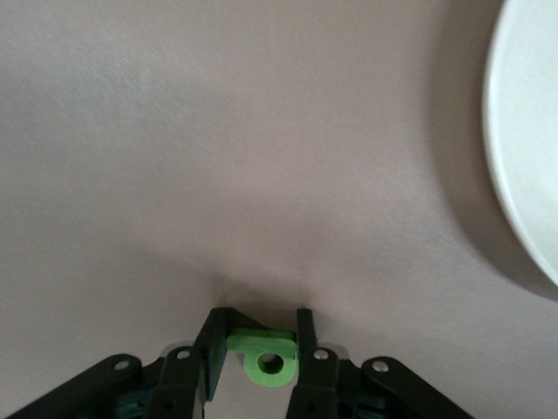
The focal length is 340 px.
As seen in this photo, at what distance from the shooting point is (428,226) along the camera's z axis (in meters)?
0.150

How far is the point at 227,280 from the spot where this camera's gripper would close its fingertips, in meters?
0.036

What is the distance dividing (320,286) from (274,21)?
11.6 centimetres

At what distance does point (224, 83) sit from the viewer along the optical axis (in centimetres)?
14.2

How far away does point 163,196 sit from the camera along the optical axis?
0.148 metres

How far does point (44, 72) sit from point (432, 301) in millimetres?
197

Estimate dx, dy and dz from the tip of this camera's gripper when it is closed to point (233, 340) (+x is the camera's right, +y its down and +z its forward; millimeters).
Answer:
(-11, -5, -14)

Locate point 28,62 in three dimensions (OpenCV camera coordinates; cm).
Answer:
(-10.6, -6.3, 14.1)

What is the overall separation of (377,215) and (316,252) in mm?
31

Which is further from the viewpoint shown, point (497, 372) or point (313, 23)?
point (497, 372)

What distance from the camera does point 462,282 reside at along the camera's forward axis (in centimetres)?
15.4

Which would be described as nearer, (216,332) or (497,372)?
(216,332)

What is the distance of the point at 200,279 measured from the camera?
0.154 metres

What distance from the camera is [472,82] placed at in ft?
0.465

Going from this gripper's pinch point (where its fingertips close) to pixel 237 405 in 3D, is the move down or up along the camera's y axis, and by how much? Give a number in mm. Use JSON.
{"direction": "down", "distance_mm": 31}

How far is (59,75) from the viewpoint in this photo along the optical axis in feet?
0.464

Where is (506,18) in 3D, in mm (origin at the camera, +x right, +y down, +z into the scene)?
(79, -69, 119)

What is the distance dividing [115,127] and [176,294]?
7.8 cm

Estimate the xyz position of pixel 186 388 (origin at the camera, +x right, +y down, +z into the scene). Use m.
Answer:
(-0.026, 0.048, 0.092)

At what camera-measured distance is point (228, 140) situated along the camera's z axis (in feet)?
0.476

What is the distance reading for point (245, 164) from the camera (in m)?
0.147

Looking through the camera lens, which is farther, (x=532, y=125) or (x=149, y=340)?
(x=149, y=340)

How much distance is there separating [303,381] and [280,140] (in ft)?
0.305

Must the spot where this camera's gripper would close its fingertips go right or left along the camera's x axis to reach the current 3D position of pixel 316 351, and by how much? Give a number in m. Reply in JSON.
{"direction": "right", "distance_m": 0.022}

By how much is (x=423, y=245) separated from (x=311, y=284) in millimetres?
53
